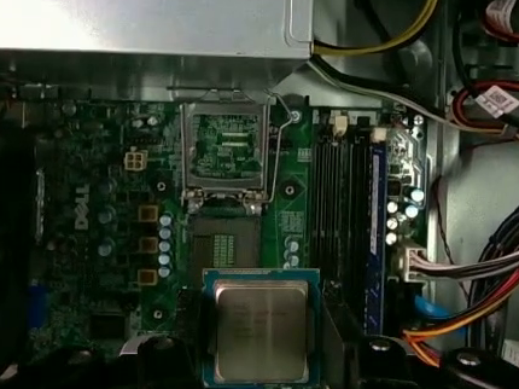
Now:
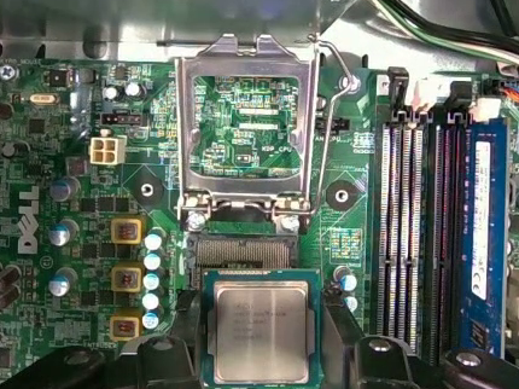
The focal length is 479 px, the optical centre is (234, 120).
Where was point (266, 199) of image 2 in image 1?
[239, 192]
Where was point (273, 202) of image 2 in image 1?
[244, 194]
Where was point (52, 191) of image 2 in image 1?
[99, 187]
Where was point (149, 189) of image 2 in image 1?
[162, 185]
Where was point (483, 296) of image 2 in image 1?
[375, 253]
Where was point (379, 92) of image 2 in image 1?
[314, 121]
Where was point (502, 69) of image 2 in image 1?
[396, 106]
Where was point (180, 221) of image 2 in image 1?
[183, 207]
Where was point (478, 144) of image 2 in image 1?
[374, 156]
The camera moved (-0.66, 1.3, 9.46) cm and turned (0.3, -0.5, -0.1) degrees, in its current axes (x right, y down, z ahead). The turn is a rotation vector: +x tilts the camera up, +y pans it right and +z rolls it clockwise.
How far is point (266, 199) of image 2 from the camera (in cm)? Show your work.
Same point in image 1: (239, 192)
Lens distortion: small
Without the rotation = (239, 192) rotated by (-0.3, 0.5, 0.1) degrees = (243, 195)
Parallax in x = 243 − 266 = -23 px
Pixels from centre = 243 − 234 = 9 px
Depth = (focal length × move right − pixels from centre × move ahead) / parallax = (479 × (-0.66) − 9 × 9.46) / (-23) = (-316.14 − 85.14) / (-23) = -401.28 / (-23) = 17.4 cm
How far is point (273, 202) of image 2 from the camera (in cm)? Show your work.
Same point in image 1: (244, 194)
Lens distortion: small
Without the rotation = (244, 194) rotated by (-0.3, 0.5, 0.1) degrees = (248, 197)
Parallax in x = 248 − 273 = -25 px
Pixels from centre = 248 − 234 = 14 px
Depth = (focal length × move right − pixels from centre × move ahead) / parallax = (479 × (-0.66) − 14 × 9.46) / (-25) = (-316.14 − 132.44) / (-25) = -448.58 / (-25) = 17.9 cm
